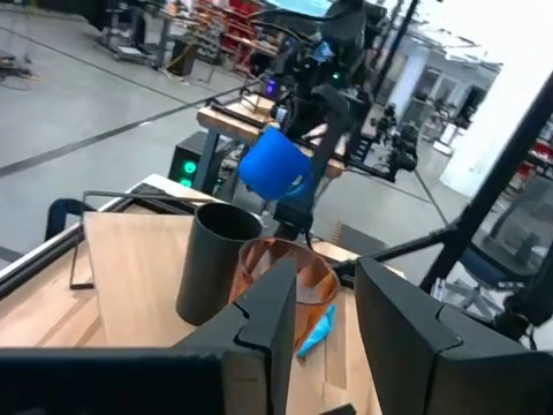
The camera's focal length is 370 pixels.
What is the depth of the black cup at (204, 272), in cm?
43.0
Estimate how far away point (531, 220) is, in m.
2.570
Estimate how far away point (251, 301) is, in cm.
7.6
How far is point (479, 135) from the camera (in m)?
4.985
